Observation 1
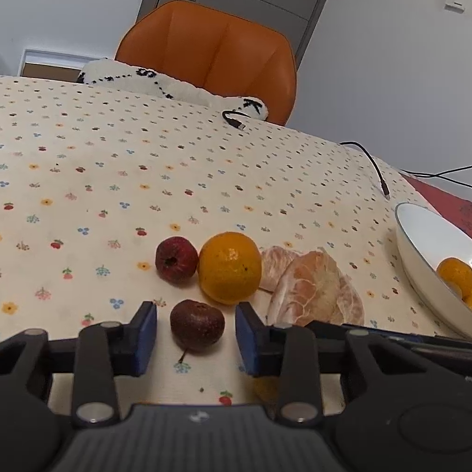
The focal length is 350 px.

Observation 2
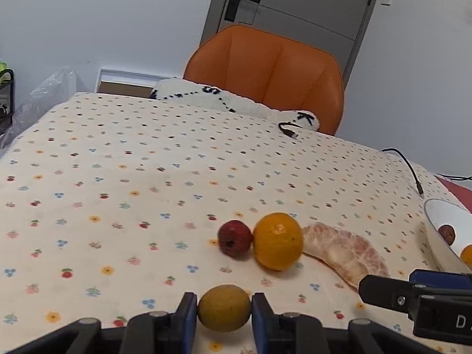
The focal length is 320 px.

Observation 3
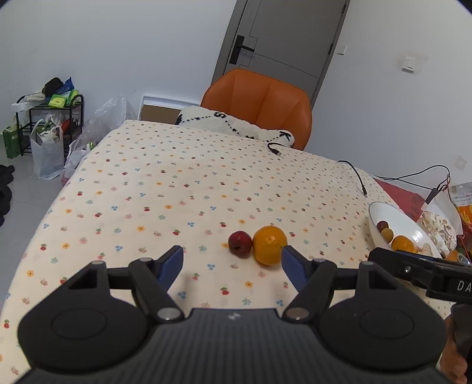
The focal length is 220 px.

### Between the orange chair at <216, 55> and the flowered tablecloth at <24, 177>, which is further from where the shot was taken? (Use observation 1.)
The orange chair.

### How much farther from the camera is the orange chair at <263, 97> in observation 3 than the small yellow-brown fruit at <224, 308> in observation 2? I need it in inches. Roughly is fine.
30 inches.

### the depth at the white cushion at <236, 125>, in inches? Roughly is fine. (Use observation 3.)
33 inches.

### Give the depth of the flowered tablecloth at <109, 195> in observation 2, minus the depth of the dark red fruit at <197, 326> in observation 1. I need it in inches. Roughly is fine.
4 inches.

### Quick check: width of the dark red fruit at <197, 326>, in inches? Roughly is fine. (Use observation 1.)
1 inch.

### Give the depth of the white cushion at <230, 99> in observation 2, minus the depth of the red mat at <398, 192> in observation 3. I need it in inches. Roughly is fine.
9 inches.

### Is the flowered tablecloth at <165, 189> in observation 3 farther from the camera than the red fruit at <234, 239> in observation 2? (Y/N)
Y.

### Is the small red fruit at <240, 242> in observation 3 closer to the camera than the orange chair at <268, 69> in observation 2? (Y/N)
Y.

